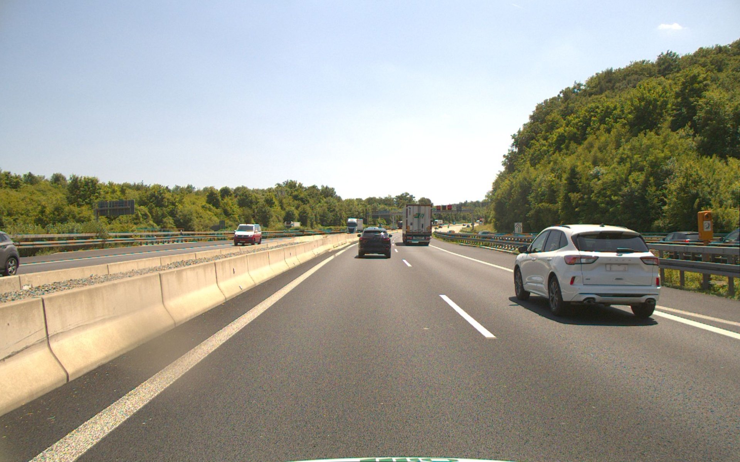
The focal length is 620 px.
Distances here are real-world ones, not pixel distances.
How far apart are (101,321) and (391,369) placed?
3.49m

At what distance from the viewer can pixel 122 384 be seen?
20.2ft

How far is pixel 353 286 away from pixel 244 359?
9869 millimetres

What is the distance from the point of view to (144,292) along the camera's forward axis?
884 cm

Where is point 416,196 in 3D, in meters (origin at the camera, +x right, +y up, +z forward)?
(3.95, 2.84, 61.39)

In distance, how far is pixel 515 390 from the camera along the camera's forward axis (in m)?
6.08

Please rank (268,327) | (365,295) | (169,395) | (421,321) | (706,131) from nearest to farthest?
(169,395)
(268,327)
(421,321)
(365,295)
(706,131)

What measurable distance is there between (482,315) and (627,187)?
217 feet

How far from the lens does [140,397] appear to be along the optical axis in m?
5.68

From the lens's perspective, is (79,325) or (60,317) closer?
(60,317)

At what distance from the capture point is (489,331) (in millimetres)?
9646

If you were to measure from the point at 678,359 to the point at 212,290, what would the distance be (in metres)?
8.46

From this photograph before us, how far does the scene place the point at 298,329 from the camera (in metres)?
9.55

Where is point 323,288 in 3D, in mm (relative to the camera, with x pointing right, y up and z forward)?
(-1375, -1529, 16233)

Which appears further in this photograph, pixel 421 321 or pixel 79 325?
pixel 421 321

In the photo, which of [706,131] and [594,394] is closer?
[594,394]

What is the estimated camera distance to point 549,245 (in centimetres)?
1248

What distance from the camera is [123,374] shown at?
6.61m

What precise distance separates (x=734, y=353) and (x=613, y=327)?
6.94 feet

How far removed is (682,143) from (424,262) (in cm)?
5925

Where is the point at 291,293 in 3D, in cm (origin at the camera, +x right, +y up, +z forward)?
(-205, -154, 1513)

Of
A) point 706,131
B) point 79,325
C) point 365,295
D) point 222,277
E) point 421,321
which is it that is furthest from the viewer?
point 706,131

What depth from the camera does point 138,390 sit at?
19.4ft
